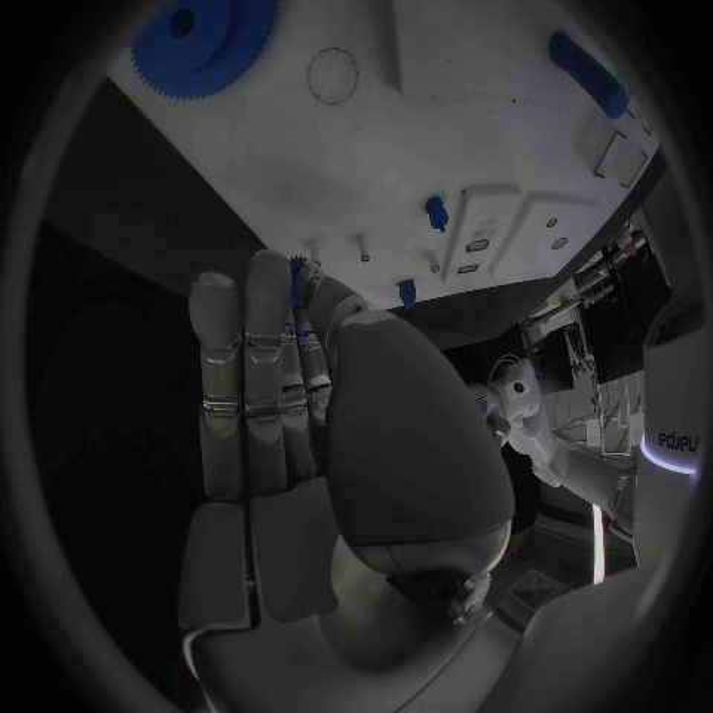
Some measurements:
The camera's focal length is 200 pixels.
Q: How far does the spot at (404, 282) lie from the point of view of this shot? Use mm.
A: About 230 millimeters.
Q: Distance of the spot at (220, 184) from the lens? Use mm.
A: About 93 millimeters.
Q: Along the viewing direction, how far away is the spot at (222, 219)? Use mm.
A: About 118 millimeters.
Q: I'm checking: the spot at (427, 187) further than 80 millimeters from the camera?
A: Yes.
Q: I need the actual distance from the spot at (404, 282) to the spot at (220, 184), not the on-screen one. Use mm.
A: About 202 millimeters.
Q: is the spot at (412, 315) further away than 500 millimeters from cam
A: No.
